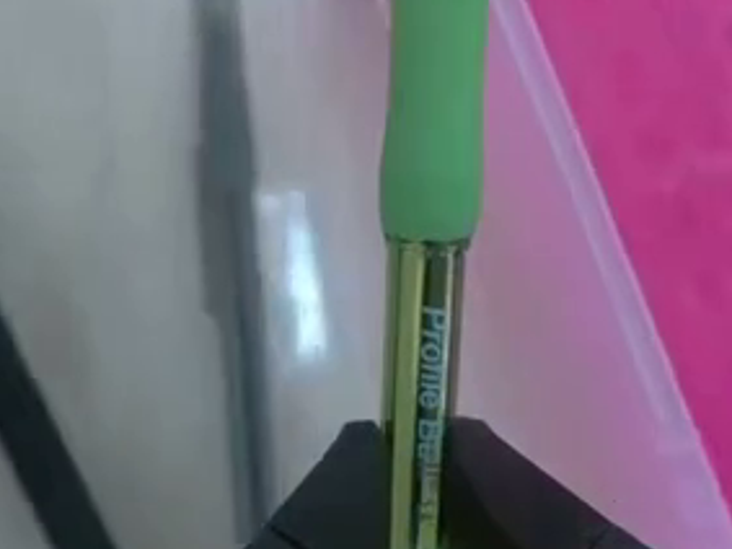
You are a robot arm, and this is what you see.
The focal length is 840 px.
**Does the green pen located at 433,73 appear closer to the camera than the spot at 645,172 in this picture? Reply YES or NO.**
YES

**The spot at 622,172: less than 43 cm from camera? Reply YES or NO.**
YES

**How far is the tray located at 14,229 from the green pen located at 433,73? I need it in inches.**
3.7 in

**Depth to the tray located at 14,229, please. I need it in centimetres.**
15.2 cm

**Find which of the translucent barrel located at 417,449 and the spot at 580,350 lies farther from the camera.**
the spot at 580,350

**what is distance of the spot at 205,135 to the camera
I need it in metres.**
0.163 m

